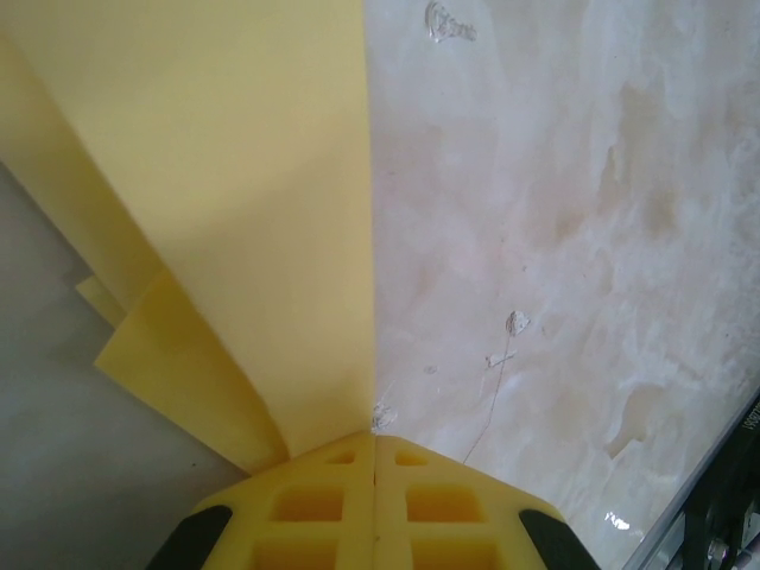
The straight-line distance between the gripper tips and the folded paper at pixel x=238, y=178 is 0.06 m.
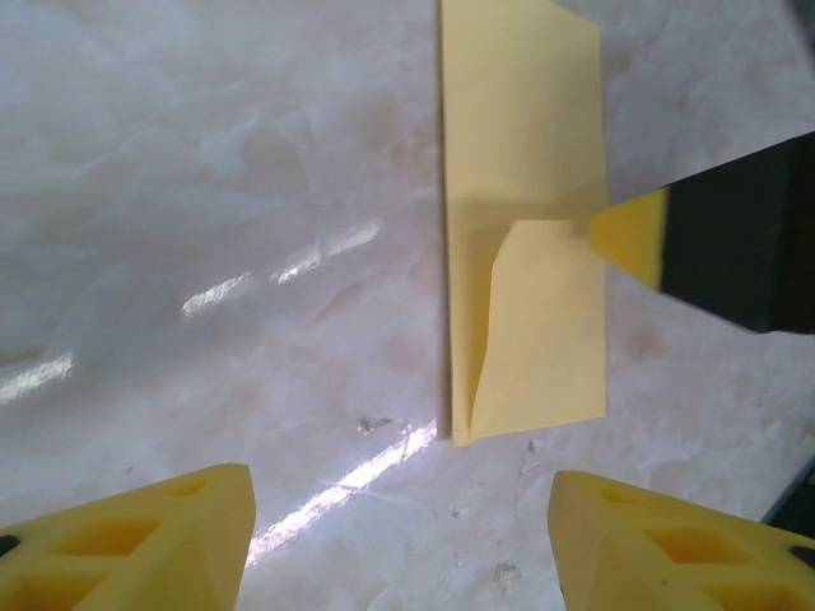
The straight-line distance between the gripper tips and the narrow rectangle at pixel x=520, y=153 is 0.17 m.
